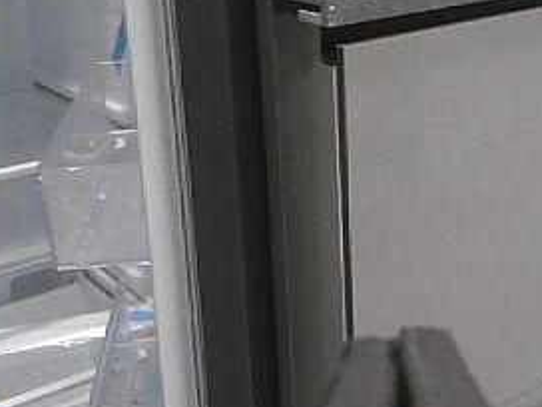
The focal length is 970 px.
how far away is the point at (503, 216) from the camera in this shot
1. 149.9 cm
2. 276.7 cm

1

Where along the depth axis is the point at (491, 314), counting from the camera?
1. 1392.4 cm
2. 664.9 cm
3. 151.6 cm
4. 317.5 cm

3

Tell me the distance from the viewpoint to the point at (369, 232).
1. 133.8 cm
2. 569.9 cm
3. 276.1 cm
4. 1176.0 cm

1

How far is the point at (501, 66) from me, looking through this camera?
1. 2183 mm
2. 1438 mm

2

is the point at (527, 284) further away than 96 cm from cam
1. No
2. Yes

2

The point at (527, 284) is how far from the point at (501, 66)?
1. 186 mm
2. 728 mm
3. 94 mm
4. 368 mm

4

